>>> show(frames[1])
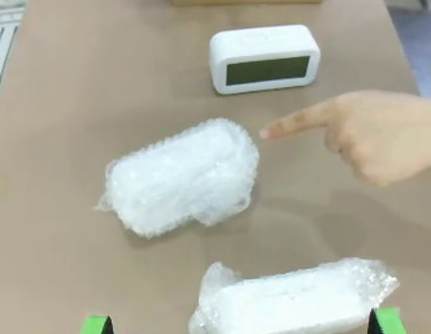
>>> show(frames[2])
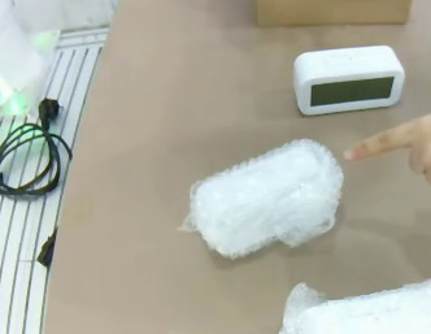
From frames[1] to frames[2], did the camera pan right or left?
left
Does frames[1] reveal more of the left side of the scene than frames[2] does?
no
